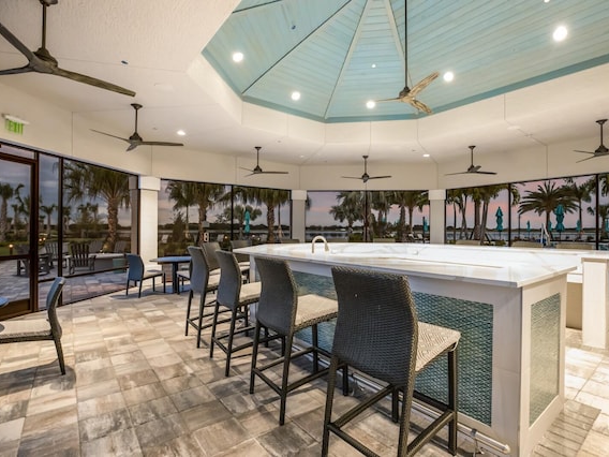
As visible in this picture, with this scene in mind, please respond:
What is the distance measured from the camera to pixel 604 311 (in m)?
3.25

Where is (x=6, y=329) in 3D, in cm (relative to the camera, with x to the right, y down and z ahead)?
(-242, 83, 270)

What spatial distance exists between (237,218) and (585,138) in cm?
814

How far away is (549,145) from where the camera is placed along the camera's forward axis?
22.4 ft

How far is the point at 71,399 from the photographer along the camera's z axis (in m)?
2.48

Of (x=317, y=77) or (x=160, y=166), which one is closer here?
(x=317, y=77)

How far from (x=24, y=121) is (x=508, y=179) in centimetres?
929

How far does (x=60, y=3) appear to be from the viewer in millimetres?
2766

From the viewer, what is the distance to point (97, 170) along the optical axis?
20.6ft

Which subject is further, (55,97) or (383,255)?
(55,97)

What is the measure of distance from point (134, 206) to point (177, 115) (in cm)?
287

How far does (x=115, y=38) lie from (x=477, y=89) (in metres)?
5.33

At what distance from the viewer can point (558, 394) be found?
205cm

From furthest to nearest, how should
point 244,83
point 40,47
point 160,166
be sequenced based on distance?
point 160,166
point 244,83
point 40,47

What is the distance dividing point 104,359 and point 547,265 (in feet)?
12.9

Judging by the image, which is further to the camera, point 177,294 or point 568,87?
point 177,294

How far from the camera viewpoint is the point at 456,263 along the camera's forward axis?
2.48 m

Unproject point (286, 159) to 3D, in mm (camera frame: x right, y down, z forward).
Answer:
(-451, -1826, 8404)

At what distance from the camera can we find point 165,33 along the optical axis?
3148 millimetres

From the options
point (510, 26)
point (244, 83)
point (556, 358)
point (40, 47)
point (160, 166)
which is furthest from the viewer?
point (160, 166)

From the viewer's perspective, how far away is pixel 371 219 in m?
9.36

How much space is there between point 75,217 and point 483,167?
29.5 ft

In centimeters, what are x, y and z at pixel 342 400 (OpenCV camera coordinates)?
(29, 127, 234)
